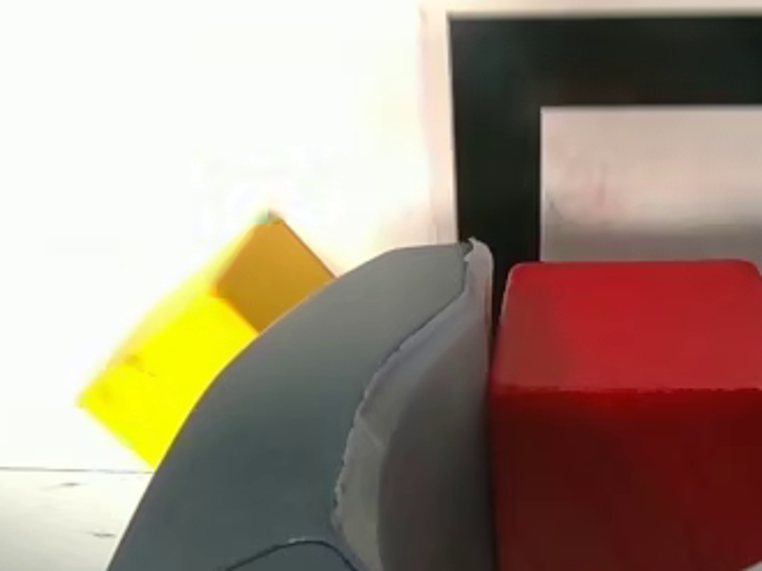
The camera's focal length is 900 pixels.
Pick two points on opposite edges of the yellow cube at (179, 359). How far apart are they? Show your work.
Real size ~ 5.4 cm
Edges: (112, 431), (296, 236)
Size in pixels = sqrt((296 - 112)**2 + (431 - 236)**2) = 268 px
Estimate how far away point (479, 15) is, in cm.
17.4
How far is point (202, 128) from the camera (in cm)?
18.7
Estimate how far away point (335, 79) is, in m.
0.18
